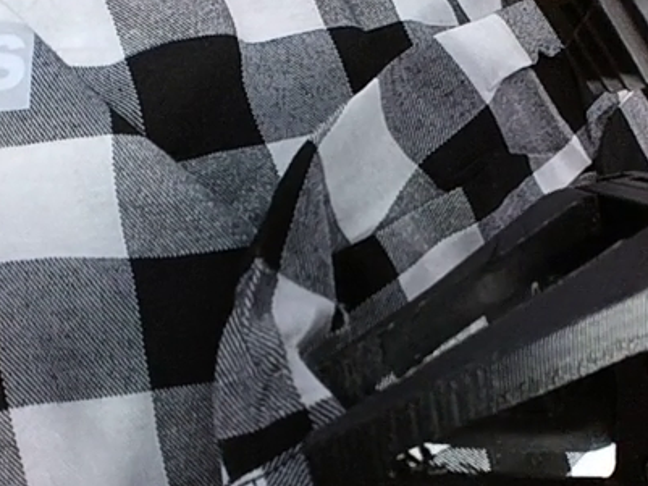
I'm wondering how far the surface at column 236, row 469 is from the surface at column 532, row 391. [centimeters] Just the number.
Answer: 6.5
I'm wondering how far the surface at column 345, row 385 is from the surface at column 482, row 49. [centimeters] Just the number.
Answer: 15.3
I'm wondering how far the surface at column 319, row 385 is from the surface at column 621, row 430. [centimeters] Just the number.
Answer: 6.2
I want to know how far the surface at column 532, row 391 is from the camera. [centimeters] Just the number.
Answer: 8.0
